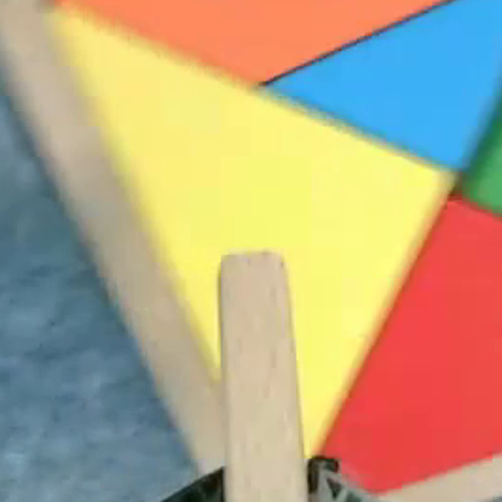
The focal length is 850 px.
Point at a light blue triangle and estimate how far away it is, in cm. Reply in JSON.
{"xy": [421, 85], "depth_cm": 13.0}
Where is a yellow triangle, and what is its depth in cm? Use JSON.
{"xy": [229, 168], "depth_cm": 13.9}
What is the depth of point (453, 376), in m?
0.149
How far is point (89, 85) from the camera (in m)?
0.135
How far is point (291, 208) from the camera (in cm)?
14.0
